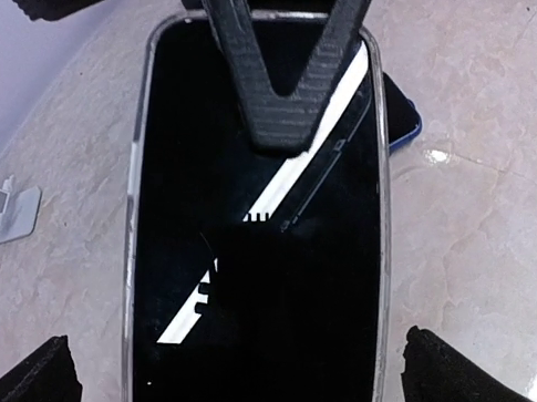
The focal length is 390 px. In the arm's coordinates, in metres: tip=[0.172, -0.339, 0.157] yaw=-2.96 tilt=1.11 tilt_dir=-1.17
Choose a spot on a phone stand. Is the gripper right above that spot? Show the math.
Phone stand: at (1, 205)
Where the gripper would land: (245, 361)
Gap right in the picture ~ -0.362 m
Gap up in the picture ~ 0.192 m
Picture right, in the arm's axes = (cos(yaw), sin(yaw)) = (cos(-2.96), sin(-2.96)) = (-0.984, -0.181)
Picture up, in the arm's axes = (-sin(yaw), cos(yaw)) = (0.181, -0.984)
Move = gap right * picture right + gap up * picture up = -0.362 * (-0.984, -0.181) + 0.192 * (0.181, -0.984) = (0.391, -0.123) m
Target = tip + move = (0.172, -0.339) + (0.391, -0.123) = (0.563, -0.462) m
Distance to move = sqrt(0.391**2 + (-0.123)**2) = 0.410 m
Lined up (within 0.02 m)? 0.410 >= 0.02, so no
